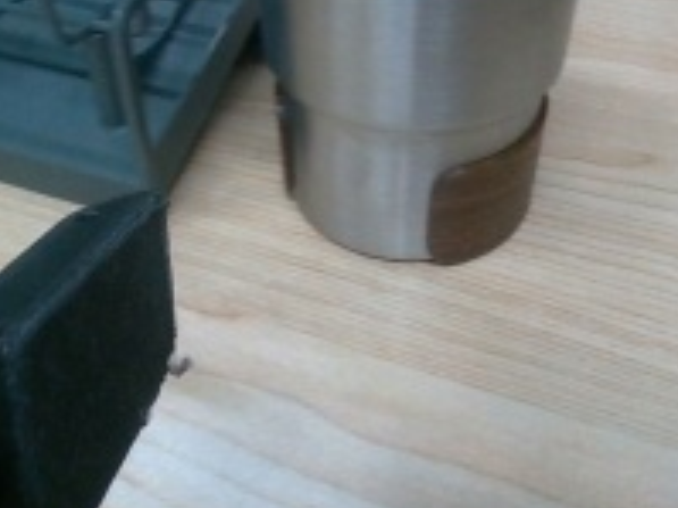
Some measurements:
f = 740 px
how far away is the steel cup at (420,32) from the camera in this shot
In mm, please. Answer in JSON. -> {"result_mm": 134}
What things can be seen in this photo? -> A metal cup with brown patches, part of a dark rack on a tray, and a black gripper finger are seen over a light wood-grain surface.
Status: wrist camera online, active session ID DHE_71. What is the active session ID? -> DHE_71
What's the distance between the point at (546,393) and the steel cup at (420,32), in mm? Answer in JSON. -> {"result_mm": 80}
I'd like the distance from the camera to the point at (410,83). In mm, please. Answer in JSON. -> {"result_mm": 143}
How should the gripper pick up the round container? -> Grip its sides gently, keeping it upright.
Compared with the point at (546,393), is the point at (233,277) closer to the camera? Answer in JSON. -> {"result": false}
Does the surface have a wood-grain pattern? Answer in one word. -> Yes
